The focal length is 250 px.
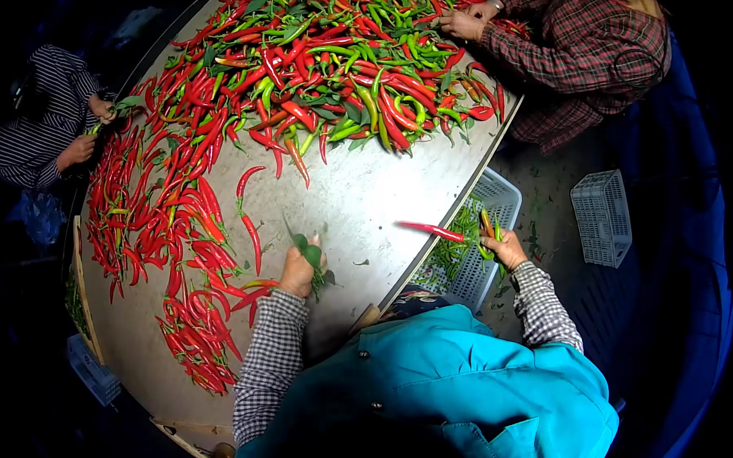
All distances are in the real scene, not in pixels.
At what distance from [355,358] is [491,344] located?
0.526 feet

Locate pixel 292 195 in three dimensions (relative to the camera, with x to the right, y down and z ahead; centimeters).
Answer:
(-17.0, -7.6, 55.7)

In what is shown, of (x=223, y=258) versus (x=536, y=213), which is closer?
(x=223, y=258)

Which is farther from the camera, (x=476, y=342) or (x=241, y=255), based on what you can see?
(x=241, y=255)

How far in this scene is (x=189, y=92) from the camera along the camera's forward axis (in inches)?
18.14

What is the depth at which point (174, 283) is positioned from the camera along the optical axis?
52.4 centimetres

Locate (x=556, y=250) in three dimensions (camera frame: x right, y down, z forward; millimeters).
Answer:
(1309, 139, 1359)

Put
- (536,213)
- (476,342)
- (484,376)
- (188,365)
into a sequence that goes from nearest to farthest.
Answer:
(484,376) → (476,342) → (188,365) → (536,213)

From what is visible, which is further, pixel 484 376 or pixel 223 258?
pixel 223 258

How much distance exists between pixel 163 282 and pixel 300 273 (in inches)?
19.72

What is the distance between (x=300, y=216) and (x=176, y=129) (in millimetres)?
494

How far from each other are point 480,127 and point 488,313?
1155 millimetres

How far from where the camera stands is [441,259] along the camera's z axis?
1.25 metres

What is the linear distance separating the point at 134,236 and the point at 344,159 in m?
0.72

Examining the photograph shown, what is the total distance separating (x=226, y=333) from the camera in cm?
53.6

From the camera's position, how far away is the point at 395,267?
562 mm

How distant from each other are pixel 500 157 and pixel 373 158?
1.19 m

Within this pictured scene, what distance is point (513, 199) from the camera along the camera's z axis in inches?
40.39

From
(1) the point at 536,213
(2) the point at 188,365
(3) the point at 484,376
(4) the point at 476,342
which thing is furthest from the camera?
(1) the point at 536,213

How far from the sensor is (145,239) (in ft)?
1.64

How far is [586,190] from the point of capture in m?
1.18

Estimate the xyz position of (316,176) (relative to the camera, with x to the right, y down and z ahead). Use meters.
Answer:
(-0.113, -0.119, 0.555)

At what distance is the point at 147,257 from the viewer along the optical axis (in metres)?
0.53
